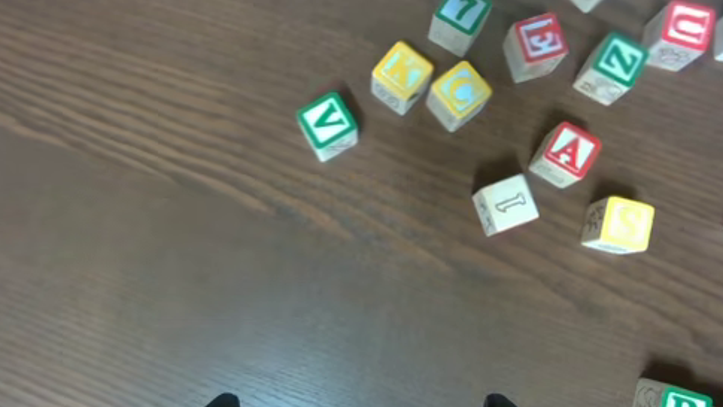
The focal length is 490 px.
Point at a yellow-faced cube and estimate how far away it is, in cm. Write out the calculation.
Position in the image: (459, 94)
Edges: (436, 115), (479, 76)
Size in the image = sqrt((479 - 436)^2 + (115 - 76)^2) = 58 px
Real size ≈ 3.7 cm
Distance from the camera = focal length * real size / size in the image = 490 * 3.7 / 58 = 31.3 cm
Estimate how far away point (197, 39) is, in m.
0.36
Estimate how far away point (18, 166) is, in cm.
35.1
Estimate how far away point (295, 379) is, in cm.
33.3
